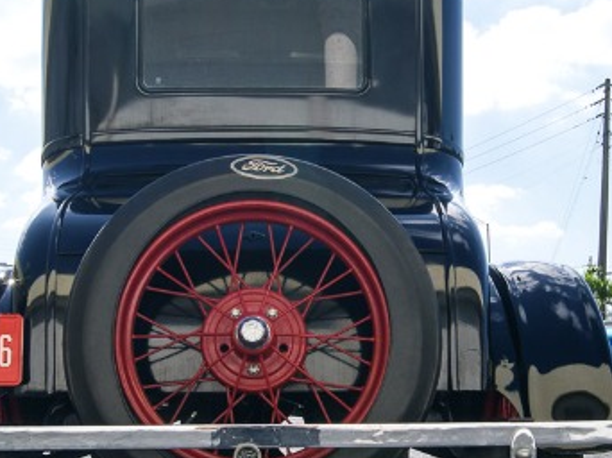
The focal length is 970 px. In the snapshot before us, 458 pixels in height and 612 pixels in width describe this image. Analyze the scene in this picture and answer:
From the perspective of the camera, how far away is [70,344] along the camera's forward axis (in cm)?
261

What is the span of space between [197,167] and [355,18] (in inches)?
50.7

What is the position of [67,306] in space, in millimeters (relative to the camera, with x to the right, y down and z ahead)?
(-703, 228, 2827)

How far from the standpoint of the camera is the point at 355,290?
2910 mm

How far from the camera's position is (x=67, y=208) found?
3256 millimetres

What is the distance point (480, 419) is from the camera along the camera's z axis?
3.21m

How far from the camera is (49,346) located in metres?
2.92

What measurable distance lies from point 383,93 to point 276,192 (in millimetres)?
1153

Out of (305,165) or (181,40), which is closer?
(305,165)

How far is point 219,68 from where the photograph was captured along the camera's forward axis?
12.3 feet

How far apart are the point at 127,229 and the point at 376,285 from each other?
27.8 inches

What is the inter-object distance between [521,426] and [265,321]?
744mm

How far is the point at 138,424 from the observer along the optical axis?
258cm

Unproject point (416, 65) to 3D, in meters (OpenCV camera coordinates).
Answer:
(0.42, -0.62, 3.78)

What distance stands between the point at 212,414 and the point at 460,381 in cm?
79

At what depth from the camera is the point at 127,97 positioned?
3694mm

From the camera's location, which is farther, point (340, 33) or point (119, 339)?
point (340, 33)

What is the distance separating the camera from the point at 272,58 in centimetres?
377

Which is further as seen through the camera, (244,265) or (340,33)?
(340,33)

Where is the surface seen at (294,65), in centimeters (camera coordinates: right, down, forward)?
(-5, -63, 377)

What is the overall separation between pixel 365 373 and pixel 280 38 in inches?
58.3
